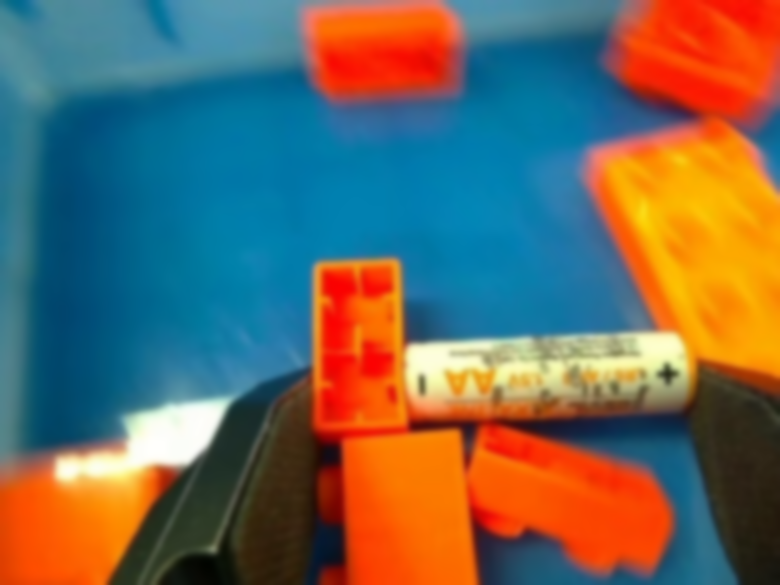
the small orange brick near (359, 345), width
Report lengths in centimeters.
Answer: Approx. 1.5 centimeters.
